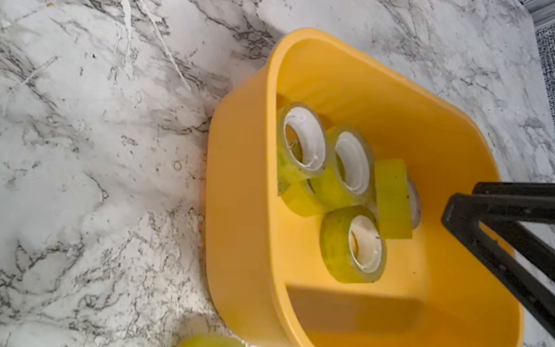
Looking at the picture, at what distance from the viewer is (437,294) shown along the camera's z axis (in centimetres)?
36.7

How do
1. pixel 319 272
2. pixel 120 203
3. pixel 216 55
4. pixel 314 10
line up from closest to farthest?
pixel 120 203 < pixel 216 55 < pixel 319 272 < pixel 314 10

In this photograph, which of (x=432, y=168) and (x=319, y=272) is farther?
(x=432, y=168)

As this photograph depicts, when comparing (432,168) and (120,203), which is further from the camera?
(432,168)

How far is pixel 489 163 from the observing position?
362 millimetres

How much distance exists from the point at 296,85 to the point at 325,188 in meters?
0.060

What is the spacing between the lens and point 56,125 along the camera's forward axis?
0.180 m

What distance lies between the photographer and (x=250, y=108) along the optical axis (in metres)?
0.206

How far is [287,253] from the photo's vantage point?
27.4cm

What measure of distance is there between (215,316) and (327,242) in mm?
94

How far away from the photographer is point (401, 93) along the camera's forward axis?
301mm

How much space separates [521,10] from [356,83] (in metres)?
0.581

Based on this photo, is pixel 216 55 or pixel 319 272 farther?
pixel 319 272

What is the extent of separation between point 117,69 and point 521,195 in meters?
0.215

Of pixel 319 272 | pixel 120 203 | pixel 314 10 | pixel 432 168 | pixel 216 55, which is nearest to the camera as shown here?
pixel 120 203

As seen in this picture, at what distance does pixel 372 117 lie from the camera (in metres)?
0.324

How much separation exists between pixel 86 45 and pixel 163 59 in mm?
46

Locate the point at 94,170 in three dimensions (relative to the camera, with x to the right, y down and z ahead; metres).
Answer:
(-0.086, -0.001, 0.191)

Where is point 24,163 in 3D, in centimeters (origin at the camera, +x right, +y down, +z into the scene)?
(-10.8, -0.4, 16.7)

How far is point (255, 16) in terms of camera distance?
0.301 metres

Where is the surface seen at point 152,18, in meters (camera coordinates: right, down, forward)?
(-0.071, -0.082, 0.235)

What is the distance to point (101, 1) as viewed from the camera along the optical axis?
0.212m

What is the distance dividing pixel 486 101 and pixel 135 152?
468 mm
